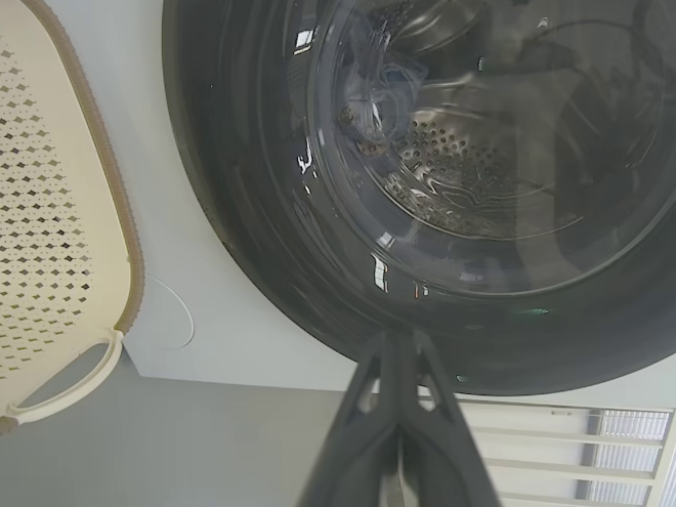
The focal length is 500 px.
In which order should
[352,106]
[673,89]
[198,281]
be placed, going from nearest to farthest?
[673,89] → [352,106] → [198,281]

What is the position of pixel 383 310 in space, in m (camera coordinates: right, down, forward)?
(0.041, 0.051, 0.440)

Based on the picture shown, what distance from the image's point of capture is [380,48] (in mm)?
382

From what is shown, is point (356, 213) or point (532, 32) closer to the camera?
point (532, 32)

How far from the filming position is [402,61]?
38.7 cm

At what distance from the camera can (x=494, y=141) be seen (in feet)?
1.29

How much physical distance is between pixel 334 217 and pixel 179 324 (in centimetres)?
25.1

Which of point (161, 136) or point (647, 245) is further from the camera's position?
point (161, 136)

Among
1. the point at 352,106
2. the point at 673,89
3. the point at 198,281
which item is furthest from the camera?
the point at 198,281

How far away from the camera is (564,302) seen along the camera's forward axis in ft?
1.30

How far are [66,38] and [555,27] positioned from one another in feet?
1.22

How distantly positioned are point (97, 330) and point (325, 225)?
21.5 centimetres

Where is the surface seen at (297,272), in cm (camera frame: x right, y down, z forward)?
(-3.2, 1.7, 43.4)

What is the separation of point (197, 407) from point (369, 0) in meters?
0.65

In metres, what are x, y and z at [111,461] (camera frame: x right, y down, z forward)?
(-0.266, 0.248, 0.639)

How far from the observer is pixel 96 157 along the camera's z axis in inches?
18.15

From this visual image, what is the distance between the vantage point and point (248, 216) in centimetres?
42.1

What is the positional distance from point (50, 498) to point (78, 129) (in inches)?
15.06

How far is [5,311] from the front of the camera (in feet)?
1.60

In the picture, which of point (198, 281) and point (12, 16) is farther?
point (198, 281)

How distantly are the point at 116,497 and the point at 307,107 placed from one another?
536 mm

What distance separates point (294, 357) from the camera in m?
0.56

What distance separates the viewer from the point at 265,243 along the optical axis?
1.403 feet
